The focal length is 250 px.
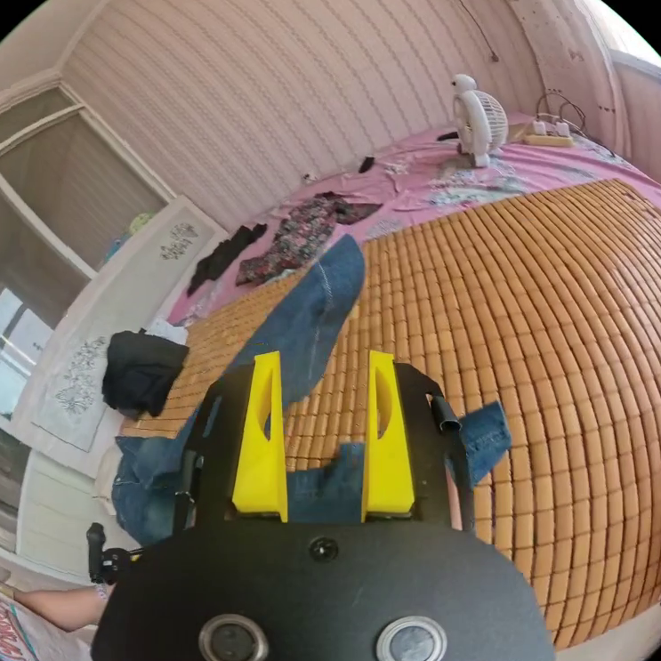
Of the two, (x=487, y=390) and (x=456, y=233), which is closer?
(x=487, y=390)

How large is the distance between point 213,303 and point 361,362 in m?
0.850

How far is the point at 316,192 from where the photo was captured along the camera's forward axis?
49.36 inches

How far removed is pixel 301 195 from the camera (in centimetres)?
138.4

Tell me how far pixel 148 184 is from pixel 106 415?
1.647m

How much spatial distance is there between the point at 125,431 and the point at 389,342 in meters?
1.171

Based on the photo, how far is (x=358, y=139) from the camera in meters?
1.278

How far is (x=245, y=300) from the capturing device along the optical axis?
33.02 inches

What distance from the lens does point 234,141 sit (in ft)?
4.277

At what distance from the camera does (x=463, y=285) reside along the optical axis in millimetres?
397

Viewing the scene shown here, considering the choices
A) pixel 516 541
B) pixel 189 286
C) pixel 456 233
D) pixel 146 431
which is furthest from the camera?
pixel 189 286

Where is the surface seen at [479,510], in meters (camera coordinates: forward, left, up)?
(0.194, -0.163, -0.188)

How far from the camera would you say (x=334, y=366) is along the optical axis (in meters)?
0.444

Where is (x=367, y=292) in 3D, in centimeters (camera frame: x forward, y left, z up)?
(51.8, -7.8, 8.1)

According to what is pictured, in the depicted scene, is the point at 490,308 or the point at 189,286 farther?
the point at 189,286

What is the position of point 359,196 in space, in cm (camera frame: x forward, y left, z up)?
(88.9, -11.3, 51.9)

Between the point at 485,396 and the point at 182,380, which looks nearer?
the point at 485,396

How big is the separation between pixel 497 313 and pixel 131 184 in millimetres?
2270

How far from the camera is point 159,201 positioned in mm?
1525

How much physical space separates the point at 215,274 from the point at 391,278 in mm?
1099

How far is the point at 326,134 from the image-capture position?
1273mm

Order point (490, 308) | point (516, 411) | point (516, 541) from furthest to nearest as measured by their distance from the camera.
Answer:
point (490, 308) → point (516, 411) → point (516, 541)

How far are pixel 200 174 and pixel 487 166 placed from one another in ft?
5.822
